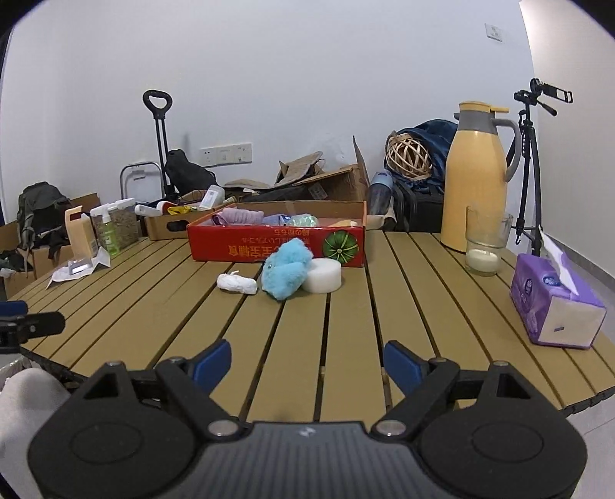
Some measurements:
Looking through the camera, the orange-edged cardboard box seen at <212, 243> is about 49.6 cm away.
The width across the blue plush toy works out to 8.0 cm.
